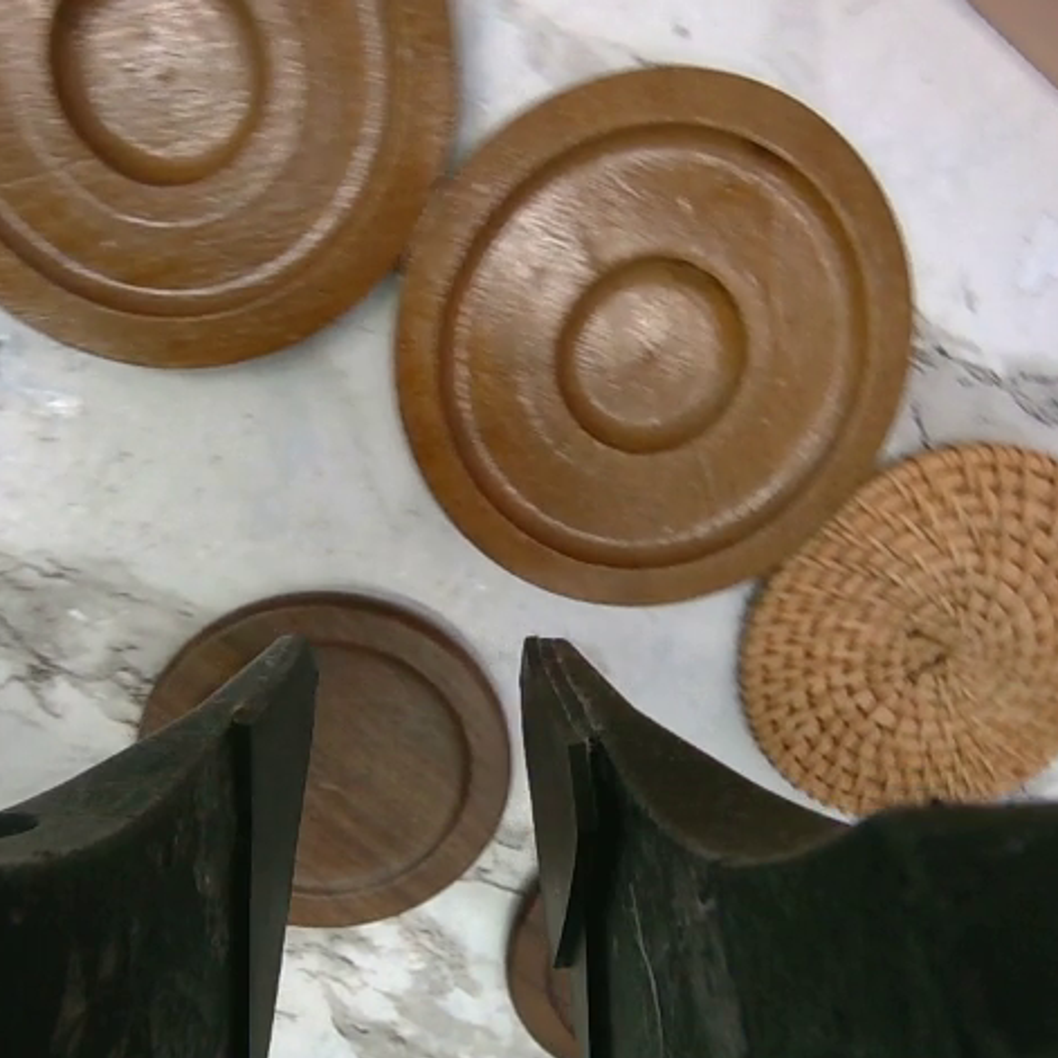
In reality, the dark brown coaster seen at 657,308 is 4.2 inches wide.
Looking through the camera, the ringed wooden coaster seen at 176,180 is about 6.7 inches away.
